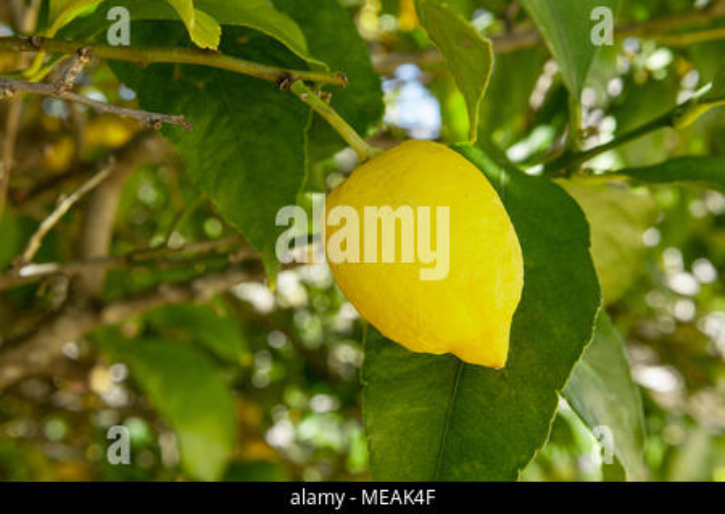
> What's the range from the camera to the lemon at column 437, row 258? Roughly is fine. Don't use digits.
Three hundred seventy-nine millimetres.
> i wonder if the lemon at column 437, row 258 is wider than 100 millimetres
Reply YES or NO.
NO.
